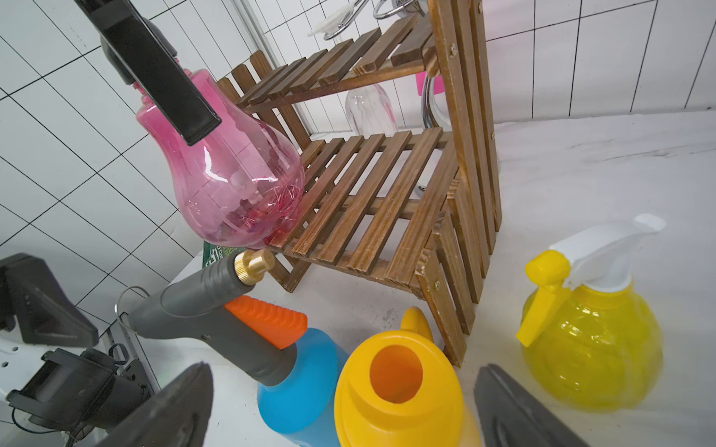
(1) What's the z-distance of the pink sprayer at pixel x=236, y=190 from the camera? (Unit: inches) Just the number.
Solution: 10.4
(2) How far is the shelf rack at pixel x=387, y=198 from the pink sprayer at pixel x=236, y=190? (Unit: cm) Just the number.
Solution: 15.6
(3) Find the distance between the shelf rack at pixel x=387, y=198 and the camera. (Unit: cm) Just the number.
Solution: 30.2
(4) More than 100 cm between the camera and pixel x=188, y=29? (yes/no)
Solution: no
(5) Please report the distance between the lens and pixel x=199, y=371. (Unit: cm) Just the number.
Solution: 8.0
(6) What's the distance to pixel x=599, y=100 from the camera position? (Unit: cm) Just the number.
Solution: 48.4
